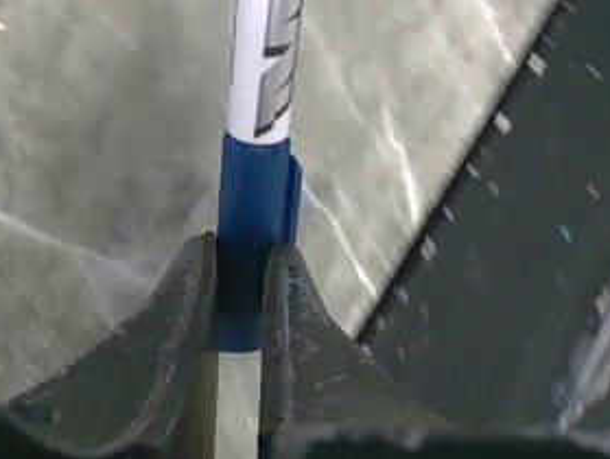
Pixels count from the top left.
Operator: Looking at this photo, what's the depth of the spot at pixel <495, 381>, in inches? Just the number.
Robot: 8.9
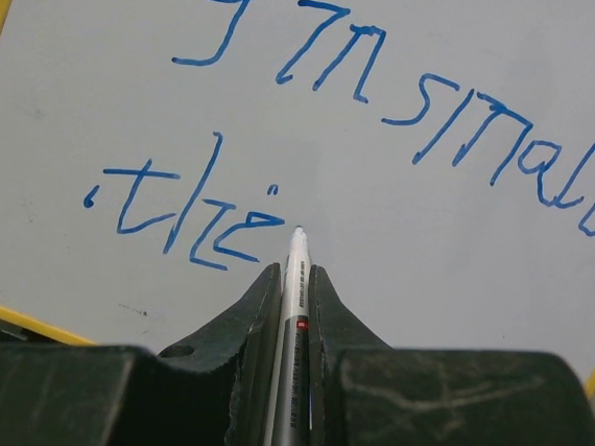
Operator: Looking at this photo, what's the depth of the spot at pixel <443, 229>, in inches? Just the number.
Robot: 8.0
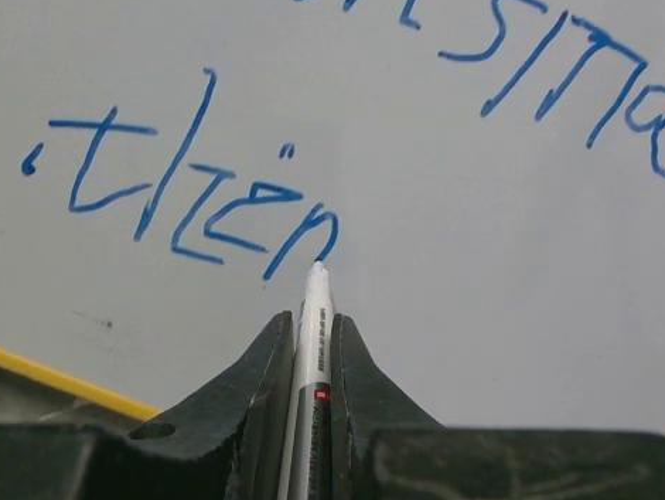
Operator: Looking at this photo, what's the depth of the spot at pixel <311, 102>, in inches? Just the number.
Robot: 7.6
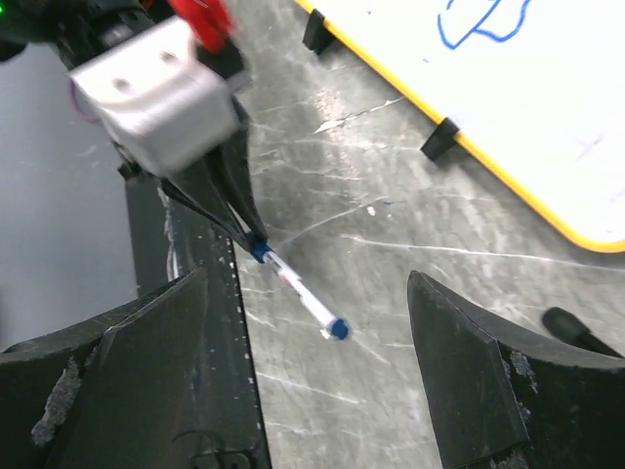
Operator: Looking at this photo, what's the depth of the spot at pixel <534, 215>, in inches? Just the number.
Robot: 10.6
